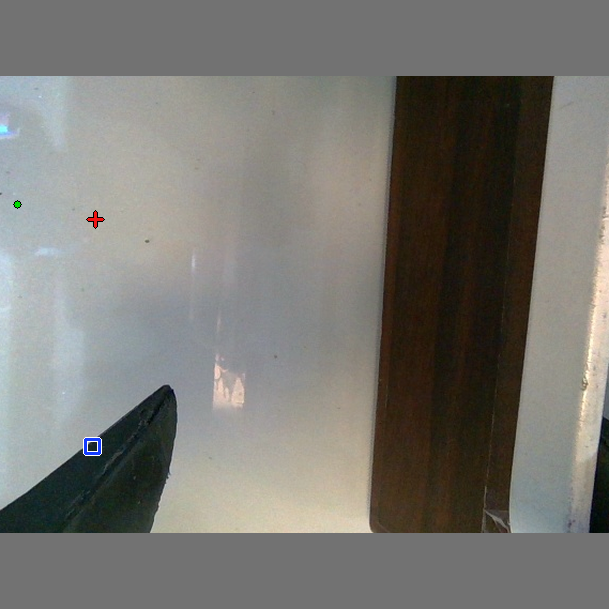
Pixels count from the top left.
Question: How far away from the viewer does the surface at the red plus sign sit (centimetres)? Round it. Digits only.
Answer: 18

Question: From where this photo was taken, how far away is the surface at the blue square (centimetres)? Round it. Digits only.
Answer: 8

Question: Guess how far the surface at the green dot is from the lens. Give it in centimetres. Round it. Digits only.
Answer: 17

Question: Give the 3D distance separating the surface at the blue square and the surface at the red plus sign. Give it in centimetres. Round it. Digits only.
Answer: 13

